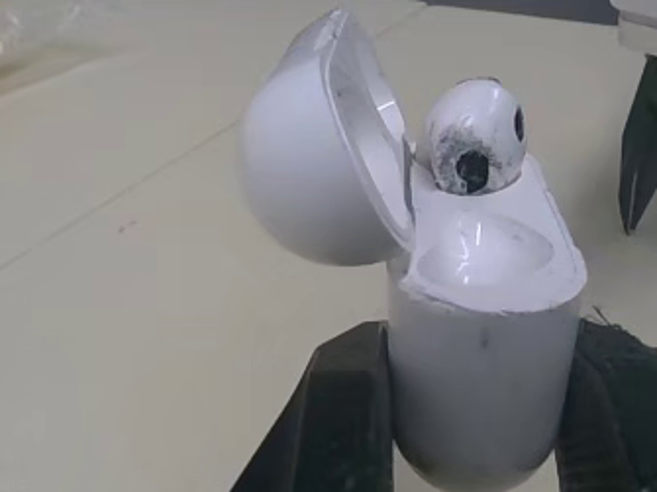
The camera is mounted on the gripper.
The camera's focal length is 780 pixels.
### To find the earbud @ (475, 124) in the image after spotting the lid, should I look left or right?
right

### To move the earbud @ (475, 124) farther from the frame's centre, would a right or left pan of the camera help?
left

